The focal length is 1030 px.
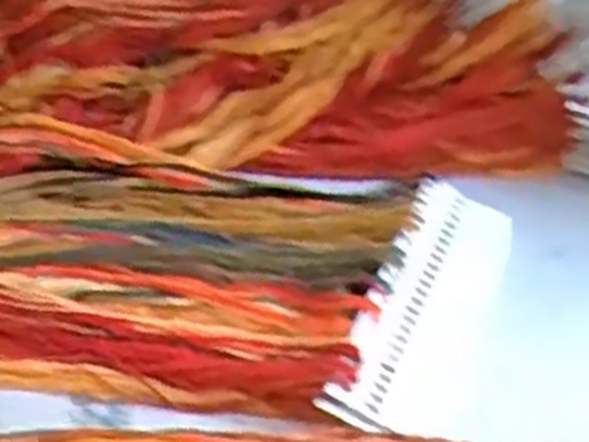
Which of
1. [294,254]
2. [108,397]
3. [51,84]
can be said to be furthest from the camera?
[51,84]

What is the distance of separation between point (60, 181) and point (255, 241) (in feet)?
0.57

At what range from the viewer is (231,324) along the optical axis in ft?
2.49

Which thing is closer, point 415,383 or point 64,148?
point 415,383

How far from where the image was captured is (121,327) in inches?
29.24

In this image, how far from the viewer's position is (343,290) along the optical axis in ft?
2.56

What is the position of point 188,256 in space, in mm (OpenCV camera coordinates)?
(-84, 28, 807)

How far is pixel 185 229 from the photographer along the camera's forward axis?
84.2cm

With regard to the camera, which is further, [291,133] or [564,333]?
[291,133]

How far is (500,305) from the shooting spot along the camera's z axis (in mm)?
834

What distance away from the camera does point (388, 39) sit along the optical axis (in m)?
0.92

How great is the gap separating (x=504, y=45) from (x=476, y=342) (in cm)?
28.4

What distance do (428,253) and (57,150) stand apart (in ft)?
1.06

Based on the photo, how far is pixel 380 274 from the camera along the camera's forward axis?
800 mm

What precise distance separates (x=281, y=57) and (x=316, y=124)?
7.1 centimetres

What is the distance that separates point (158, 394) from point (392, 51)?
0.39 meters

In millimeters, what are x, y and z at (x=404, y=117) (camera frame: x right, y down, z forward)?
(99, -93, 946)

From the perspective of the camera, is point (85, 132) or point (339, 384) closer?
point (339, 384)

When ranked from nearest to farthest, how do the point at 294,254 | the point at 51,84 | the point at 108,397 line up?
the point at 108,397, the point at 294,254, the point at 51,84

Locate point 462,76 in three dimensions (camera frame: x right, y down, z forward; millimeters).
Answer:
(149, -128, 942)

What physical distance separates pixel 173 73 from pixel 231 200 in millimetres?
127

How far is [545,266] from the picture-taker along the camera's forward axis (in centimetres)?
87.6

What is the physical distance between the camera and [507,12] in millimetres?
913
